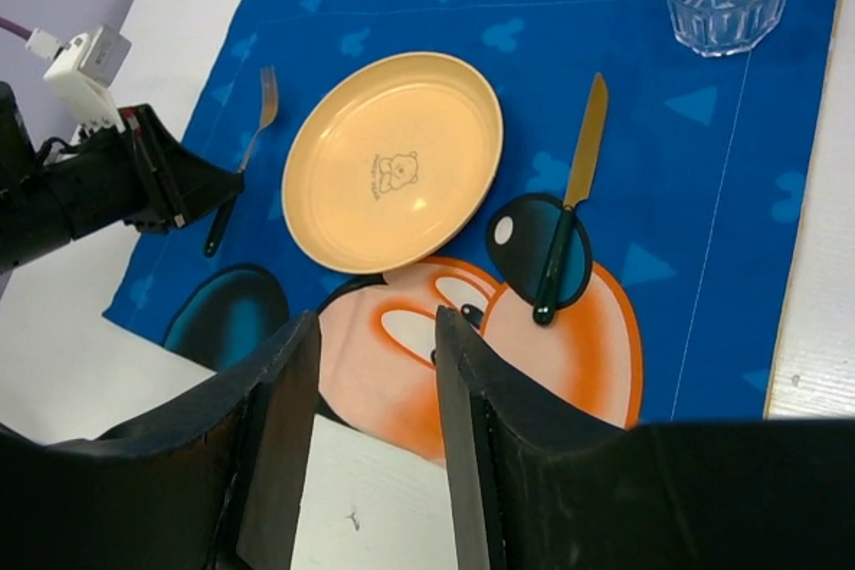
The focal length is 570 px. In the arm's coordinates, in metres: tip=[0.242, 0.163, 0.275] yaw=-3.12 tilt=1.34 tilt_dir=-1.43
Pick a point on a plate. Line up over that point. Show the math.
Plate: pixel (392, 160)
Where the gripper would land: (576, 429)
Gap right in the image ≈ -0.118 m
Gap up in the image ≈ 0.224 m
Image right, in the arm's axes = (cos(yaw), sin(yaw)) = (cos(-3.12), sin(-3.12)) = (-1.000, -0.022)
Image up, in the arm's axes = (-sin(yaw), cos(yaw)) = (0.022, -1.000)
Move = gap right × image right + gap up × image up = -0.118 × (-1.000, -0.022) + 0.224 × (0.022, -1.000) = (0.123, -0.221) m
New position = tip + move = (0.242, 0.163) + (0.123, -0.221) = (0.365, -0.058) m
Length of the move = √(0.123² + (-0.221)²) = 0.253 m
Lined up before moving (within 0.02 m)? 0.253 ≥ 0.02, so no
